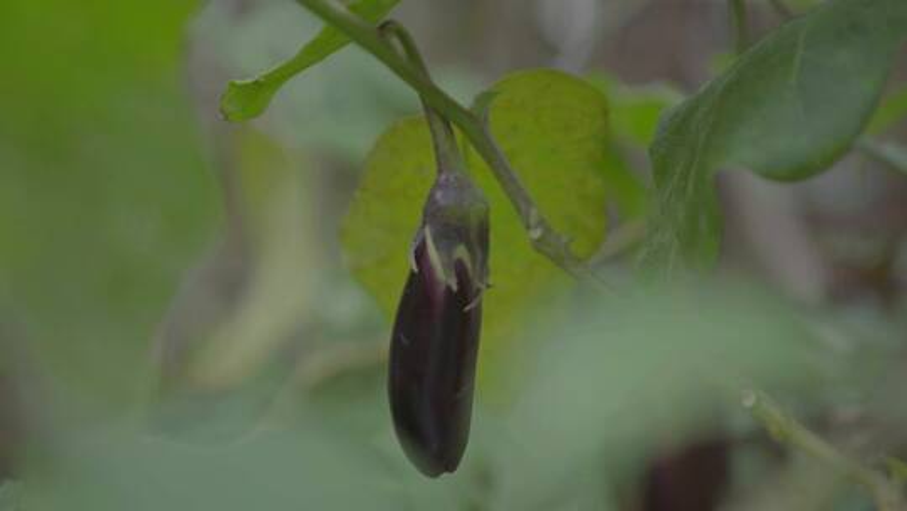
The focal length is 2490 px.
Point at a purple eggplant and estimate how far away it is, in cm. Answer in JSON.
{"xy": [439, 323], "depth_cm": 81.2}
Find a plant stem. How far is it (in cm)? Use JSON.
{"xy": [430, 115], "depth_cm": 83.0}
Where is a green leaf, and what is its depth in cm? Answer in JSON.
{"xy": [541, 162], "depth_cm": 94.3}
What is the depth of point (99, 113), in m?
1.078
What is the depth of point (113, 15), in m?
1.024
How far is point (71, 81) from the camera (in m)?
1.047
